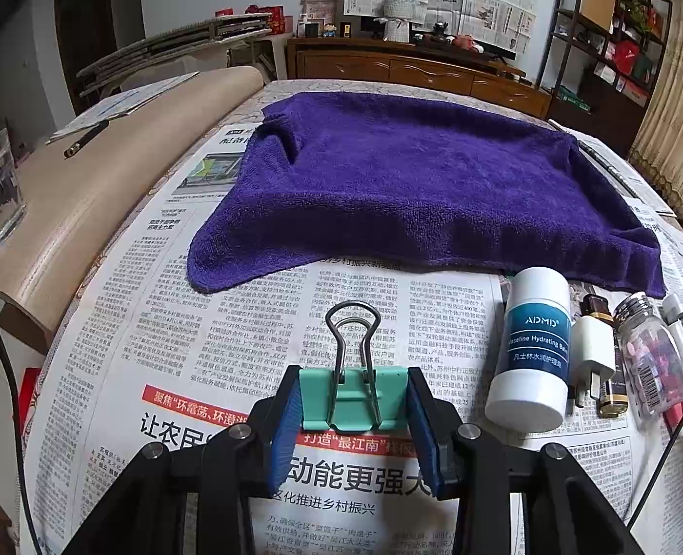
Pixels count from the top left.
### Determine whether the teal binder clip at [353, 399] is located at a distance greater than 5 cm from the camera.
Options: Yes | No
Yes

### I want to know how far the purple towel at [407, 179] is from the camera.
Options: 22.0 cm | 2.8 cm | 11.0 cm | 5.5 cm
22.0 cm

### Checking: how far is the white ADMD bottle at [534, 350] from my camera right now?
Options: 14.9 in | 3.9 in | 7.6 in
3.9 in

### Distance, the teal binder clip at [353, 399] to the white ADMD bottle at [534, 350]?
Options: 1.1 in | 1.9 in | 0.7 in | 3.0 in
3.0 in

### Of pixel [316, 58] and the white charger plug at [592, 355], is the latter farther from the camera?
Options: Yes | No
No

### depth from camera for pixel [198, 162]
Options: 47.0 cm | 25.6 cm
25.6 cm

